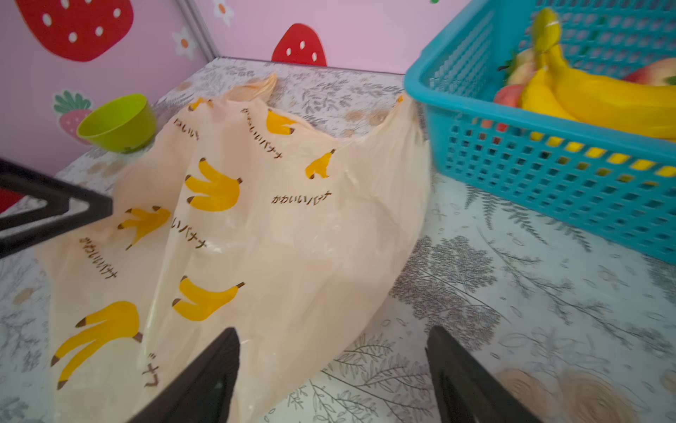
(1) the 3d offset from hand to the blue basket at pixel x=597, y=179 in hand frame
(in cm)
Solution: 18.1 centimeters right, 3.0 centimeters up and 8.8 centimeters forward to get there.
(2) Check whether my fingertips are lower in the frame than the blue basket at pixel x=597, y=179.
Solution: Yes.
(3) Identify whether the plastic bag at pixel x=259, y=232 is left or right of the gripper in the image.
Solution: Going by the photo, left.
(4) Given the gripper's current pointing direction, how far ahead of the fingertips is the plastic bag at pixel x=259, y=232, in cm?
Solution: Approximately 13.8 centimeters.
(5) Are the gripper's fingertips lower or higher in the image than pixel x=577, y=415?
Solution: In the image, the gripper's fingertips appear higher than pixel x=577, y=415.
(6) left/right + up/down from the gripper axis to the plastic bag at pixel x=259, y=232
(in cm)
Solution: The in-plane displacement from the gripper axis to the plastic bag at pixel x=259, y=232 amounts to 7.2 centimeters left and 4.1 centimeters down.
